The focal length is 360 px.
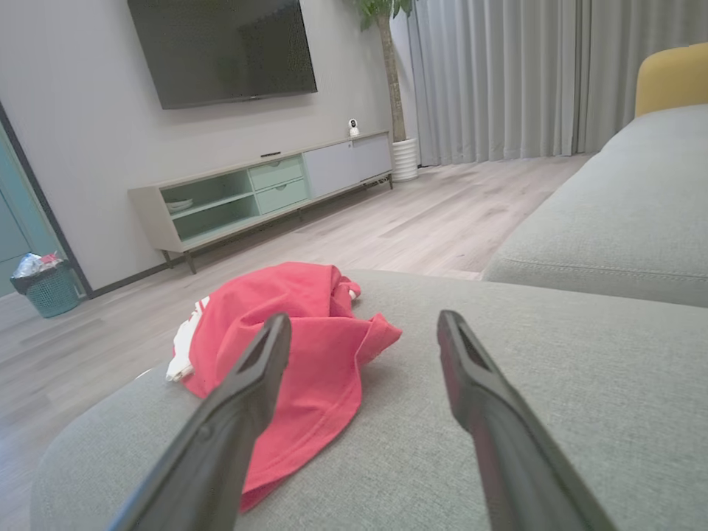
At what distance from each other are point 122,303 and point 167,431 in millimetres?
1824

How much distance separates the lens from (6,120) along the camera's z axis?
1.689 meters

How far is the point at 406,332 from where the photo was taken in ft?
1.184

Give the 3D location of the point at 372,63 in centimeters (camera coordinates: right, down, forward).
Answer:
(16.8, -185.8, 348.5)

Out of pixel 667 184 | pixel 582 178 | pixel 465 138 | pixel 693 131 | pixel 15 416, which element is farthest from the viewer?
pixel 465 138

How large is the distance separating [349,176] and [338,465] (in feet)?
9.176

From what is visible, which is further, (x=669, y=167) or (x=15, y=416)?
(x=15, y=416)

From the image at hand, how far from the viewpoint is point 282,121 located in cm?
282.3

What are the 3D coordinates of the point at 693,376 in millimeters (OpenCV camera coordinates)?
(231, 75, 231)

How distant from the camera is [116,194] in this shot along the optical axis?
81.05 inches

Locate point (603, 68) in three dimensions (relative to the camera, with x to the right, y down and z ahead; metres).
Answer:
(1.998, -1.581, 2.933)

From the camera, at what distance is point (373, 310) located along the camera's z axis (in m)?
0.428

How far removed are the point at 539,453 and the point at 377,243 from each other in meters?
1.869

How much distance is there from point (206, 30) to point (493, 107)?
259.2 cm

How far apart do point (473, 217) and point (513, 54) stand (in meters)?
2.191

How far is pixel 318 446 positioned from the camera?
0.801ft

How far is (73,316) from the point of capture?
5.861 ft

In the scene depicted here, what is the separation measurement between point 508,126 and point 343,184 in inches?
72.80

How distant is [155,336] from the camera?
4.575ft

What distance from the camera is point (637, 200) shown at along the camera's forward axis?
629 mm

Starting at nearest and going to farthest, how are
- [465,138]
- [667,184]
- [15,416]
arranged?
[667,184] → [15,416] → [465,138]
